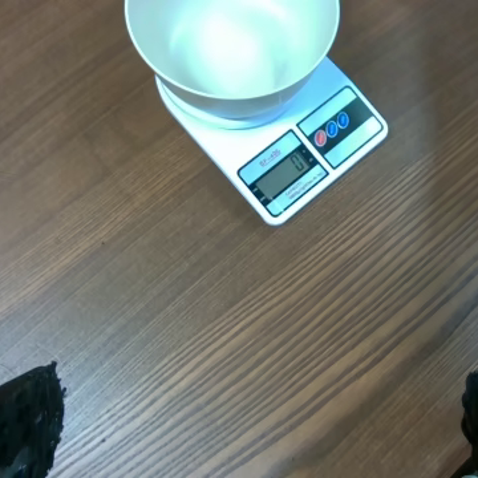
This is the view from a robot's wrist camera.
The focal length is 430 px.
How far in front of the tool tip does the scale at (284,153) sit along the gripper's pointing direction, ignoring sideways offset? 320 mm.
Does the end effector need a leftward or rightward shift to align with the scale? Right.
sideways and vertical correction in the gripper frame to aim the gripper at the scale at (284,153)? Right: 11 mm, then down: 30 mm.
